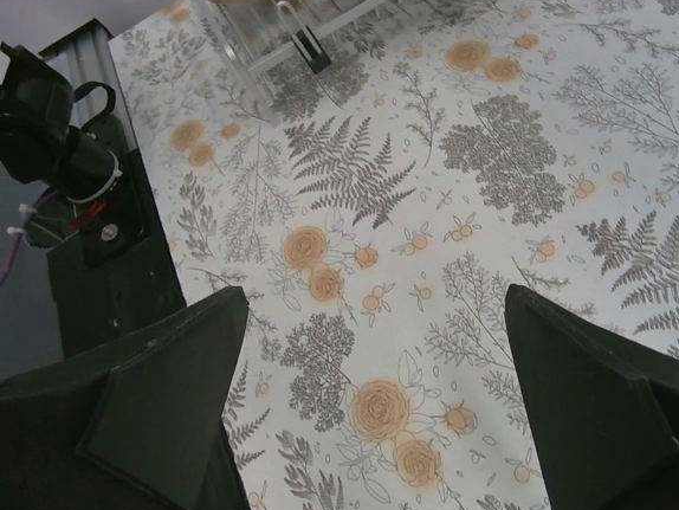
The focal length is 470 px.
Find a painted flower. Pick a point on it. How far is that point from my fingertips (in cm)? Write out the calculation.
Where the fingertips would meet: pixel (374, 297), depth: about 14.9 cm
Painted flower: pixel (303, 249), depth: about 39.0 cm
Ahead = object depth - fingertip depth = 39.0 - 14.9 = 24.1 cm
Right of the fingertips: about -6.2 cm
Down from the fingertips: about -0.9 cm
Total distance = sqrt(ahead^2 + right^2 + down^2) = sqrt(24.1^2 + (-6.2)^2 + (-0.9)^2) = 24.9 cm
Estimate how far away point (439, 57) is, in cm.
44.6
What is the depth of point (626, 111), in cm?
36.6
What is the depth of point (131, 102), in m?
0.551
